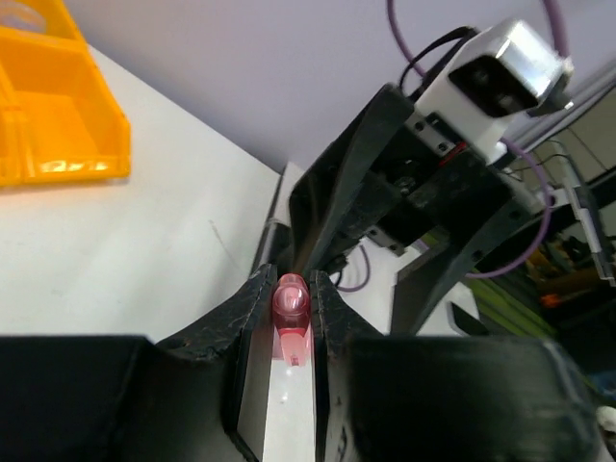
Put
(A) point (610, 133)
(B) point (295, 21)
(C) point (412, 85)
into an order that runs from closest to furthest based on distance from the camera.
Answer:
1. (B) point (295, 21)
2. (C) point (412, 85)
3. (A) point (610, 133)

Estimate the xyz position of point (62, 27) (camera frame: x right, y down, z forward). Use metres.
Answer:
(-0.335, -0.282, 0.510)

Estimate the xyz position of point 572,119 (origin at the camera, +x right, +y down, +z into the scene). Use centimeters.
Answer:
(43.9, -19.1, 62.1)

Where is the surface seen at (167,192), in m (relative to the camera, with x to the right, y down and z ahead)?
(-0.206, -0.062, 0.554)

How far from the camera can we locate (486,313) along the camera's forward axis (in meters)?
2.963

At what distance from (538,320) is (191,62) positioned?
13.004ft

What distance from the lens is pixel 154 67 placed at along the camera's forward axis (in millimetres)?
683

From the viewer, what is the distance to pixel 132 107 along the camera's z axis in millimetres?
609

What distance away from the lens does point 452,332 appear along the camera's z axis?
83.0cm

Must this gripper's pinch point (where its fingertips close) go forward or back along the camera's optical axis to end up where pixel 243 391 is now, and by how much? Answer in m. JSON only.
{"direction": "back", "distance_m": 0.078}

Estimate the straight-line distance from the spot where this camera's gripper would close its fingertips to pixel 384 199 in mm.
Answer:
124

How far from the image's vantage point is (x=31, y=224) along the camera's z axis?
16.02 inches

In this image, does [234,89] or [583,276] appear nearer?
[234,89]

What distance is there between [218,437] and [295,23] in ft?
2.174

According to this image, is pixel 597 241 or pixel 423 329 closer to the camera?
pixel 597 241

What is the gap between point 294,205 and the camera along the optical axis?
251mm

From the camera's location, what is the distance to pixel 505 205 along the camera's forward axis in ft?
0.742

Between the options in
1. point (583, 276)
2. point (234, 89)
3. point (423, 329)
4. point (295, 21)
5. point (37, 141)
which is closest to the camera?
point (37, 141)

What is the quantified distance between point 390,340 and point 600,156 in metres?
3.621

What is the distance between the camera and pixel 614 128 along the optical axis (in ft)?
9.222

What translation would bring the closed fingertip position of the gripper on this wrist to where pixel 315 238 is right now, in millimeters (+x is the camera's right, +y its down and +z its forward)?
(10, -15, 58)

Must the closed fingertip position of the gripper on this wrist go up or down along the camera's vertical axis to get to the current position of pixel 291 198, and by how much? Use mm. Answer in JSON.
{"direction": "up", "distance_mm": 41}

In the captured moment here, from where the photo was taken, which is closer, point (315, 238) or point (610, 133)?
point (315, 238)

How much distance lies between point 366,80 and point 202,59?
0.291 meters

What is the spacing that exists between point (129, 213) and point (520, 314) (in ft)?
12.106

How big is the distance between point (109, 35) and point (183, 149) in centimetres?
25.2

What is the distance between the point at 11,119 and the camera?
0.375m
